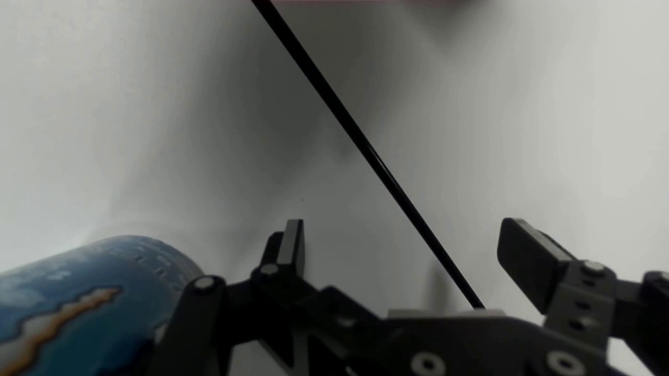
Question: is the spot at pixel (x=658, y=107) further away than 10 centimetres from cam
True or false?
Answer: True.

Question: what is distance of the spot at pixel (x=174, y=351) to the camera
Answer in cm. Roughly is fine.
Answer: About 8 centimetres.

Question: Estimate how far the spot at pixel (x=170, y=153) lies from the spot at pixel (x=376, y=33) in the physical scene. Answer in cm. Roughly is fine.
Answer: About 13 centimetres.

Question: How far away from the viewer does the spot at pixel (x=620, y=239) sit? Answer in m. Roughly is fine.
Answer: About 0.27 metres.

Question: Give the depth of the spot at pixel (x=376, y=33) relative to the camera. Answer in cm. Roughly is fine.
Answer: About 21 centimetres.

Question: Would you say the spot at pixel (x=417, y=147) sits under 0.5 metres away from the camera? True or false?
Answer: True.

